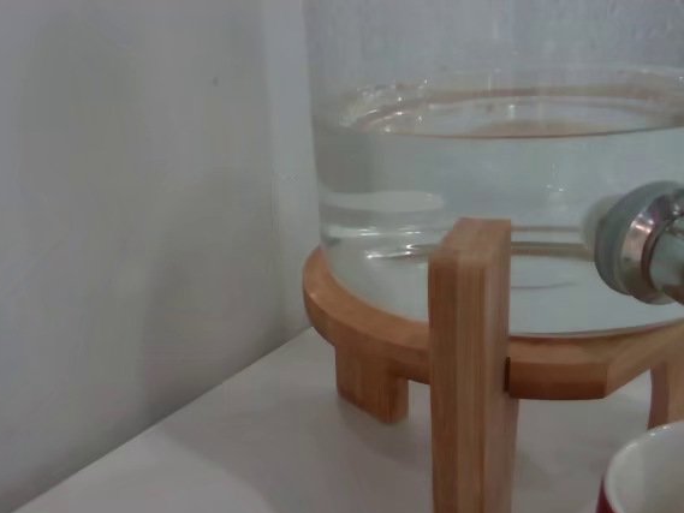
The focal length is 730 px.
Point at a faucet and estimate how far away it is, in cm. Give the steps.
Location: (642, 240)
Opposite edges: (638, 188), (638, 299)
Apparent size = 299 - 188 = 111 px
Physical size ~ 3.0 cm
Depth = focal length * physical size / apparent size = 730 * 3.0 / 111 = 19.7 cm
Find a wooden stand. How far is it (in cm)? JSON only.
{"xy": [470, 398], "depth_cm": 19.0}
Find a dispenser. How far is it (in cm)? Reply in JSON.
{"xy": [492, 180], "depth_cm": 21.1}
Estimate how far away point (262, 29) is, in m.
0.380
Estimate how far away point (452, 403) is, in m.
0.193
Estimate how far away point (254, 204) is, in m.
0.407
